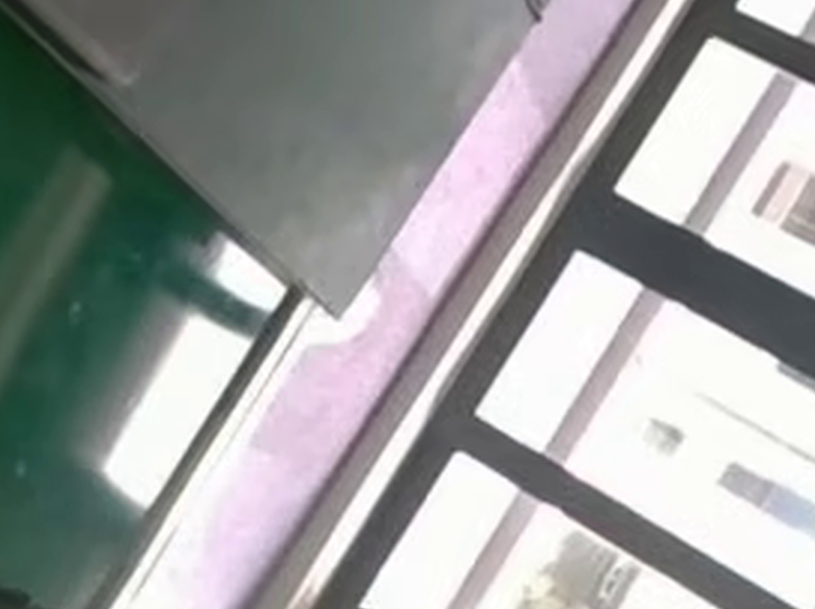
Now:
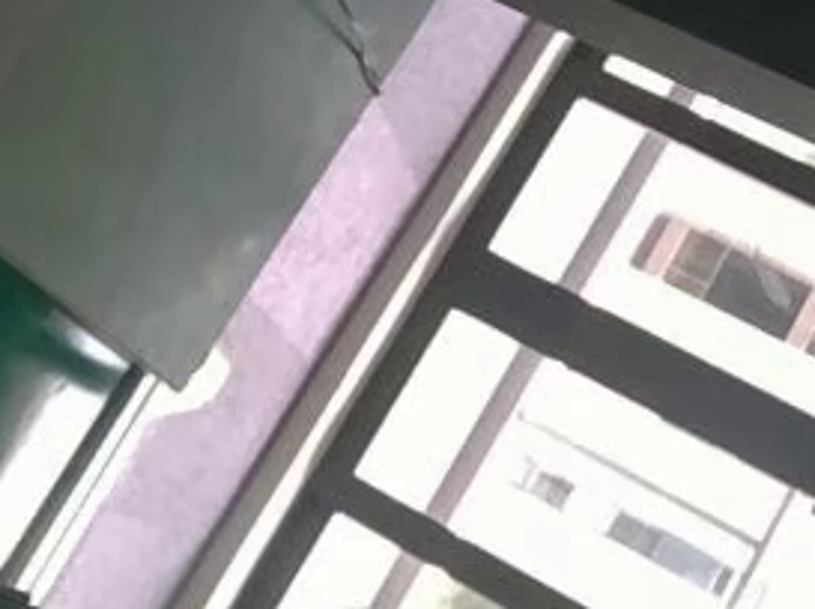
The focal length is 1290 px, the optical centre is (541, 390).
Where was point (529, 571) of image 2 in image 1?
[646, 514]
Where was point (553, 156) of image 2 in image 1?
[682, 98]
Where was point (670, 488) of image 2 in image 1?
[788, 437]
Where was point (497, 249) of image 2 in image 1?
[622, 191]
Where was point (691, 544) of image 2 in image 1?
[802, 497]
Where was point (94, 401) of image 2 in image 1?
[239, 333]
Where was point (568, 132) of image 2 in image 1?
[698, 73]
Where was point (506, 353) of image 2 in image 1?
[628, 296]
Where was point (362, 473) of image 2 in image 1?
[483, 413]
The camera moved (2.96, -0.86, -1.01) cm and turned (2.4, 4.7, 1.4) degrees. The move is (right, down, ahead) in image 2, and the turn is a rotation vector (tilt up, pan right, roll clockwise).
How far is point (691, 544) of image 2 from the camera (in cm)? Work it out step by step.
Same point in image 1: (802, 497)
Lens distortion: small
Corrected for the turn = (802, 497) rotated by (-2.4, -4.7, -1.4) degrees = (697, 545)
Disparity in x = 697 - 691 = 6 px, too small to triangulate
Depth: about 281.5 cm
